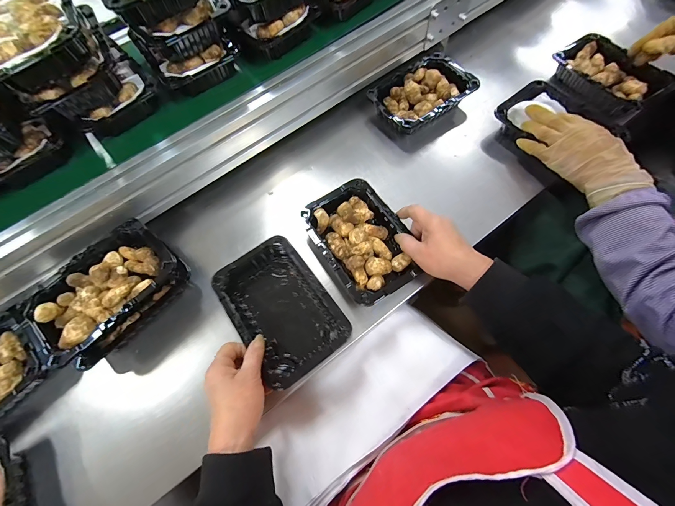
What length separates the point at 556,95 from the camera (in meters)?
0.526

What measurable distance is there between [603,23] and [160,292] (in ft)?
3.645

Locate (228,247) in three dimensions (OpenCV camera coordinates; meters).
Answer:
(-0.182, -0.009, 0.507)

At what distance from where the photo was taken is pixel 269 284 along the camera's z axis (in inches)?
18.24

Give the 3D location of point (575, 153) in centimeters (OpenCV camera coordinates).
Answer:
(35.6, -14.9, 45.3)

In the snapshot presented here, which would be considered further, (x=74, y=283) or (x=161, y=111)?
(x=161, y=111)

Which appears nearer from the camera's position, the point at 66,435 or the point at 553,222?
the point at 66,435

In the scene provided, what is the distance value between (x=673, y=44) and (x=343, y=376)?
0.737m

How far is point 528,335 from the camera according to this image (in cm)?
34.8

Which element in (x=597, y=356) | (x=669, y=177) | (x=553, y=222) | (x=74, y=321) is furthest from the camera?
(x=669, y=177)

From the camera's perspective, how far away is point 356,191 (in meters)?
0.488

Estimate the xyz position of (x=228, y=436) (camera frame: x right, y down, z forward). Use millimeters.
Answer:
(-111, 187, 310)

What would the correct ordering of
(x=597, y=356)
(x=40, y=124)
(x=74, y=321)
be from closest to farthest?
(x=597, y=356), (x=74, y=321), (x=40, y=124)

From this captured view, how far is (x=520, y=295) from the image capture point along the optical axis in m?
0.363

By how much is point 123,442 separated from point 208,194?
0.382 meters

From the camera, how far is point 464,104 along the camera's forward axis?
23.99 inches

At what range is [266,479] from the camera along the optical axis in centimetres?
33.1

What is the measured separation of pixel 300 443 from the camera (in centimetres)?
40.5

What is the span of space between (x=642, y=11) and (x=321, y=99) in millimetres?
764

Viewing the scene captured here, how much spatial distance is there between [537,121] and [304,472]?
62.6 cm

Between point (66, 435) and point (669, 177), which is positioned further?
point (669, 177)

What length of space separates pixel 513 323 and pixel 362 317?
0.626 ft

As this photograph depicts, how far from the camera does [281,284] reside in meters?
0.463
